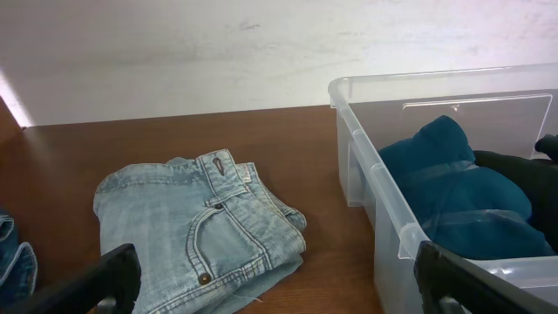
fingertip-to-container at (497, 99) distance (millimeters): 397
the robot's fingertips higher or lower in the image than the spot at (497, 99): lower
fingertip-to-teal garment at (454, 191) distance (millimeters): 234
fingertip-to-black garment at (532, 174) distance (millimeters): 327
